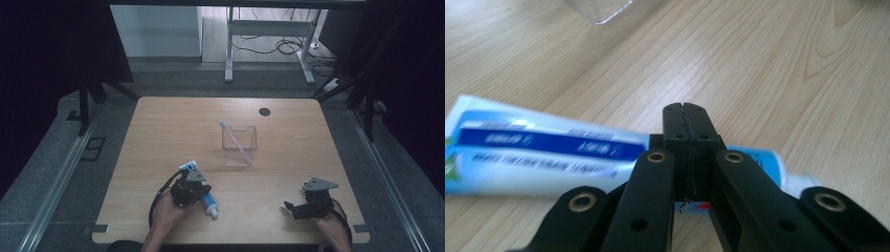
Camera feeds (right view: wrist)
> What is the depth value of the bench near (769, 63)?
about 0.178 m
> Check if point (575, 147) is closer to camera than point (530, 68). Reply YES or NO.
YES
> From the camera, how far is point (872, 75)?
about 0.180 m
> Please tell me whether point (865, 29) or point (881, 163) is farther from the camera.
point (865, 29)
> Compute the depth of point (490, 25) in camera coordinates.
about 0.174 m
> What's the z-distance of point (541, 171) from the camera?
about 0.110 m
